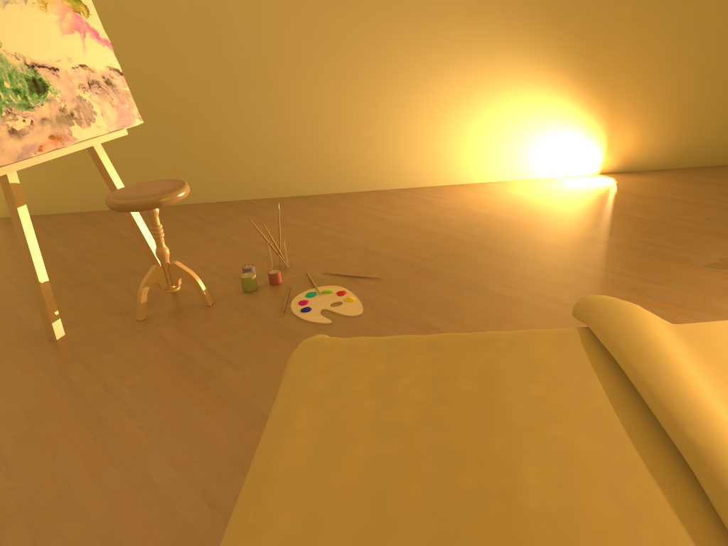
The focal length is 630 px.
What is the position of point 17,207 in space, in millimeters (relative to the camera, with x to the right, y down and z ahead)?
(-1431, -269, 2603)

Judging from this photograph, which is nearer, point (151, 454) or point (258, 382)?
point (151, 454)

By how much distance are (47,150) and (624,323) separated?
95.0 inches

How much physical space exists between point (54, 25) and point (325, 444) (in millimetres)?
2544

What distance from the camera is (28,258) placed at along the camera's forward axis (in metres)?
2.64

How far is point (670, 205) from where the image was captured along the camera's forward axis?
3465mm

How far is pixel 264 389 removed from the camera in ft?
7.17

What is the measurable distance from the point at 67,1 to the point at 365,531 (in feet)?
9.51

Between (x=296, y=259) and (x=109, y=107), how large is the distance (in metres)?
1.17

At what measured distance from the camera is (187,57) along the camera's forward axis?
13.4 ft

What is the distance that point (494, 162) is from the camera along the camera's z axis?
419 centimetres

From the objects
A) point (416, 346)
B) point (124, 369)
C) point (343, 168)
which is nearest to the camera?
point (416, 346)

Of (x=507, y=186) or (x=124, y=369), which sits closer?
(x=124, y=369)

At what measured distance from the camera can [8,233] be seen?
4275 mm

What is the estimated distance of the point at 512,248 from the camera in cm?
313

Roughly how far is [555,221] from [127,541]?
263 centimetres

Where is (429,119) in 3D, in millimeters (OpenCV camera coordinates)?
(425, -1005, 4116)

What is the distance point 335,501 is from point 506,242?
2.34 meters

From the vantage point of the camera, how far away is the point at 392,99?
4.09 m

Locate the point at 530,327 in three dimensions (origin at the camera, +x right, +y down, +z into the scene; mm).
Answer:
(630, 207, 2394)

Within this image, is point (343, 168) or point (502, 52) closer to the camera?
point (502, 52)

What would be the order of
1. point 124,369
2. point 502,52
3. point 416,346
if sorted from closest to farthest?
point 416,346 < point 124,369 < point 502,52

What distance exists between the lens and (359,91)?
4.08m
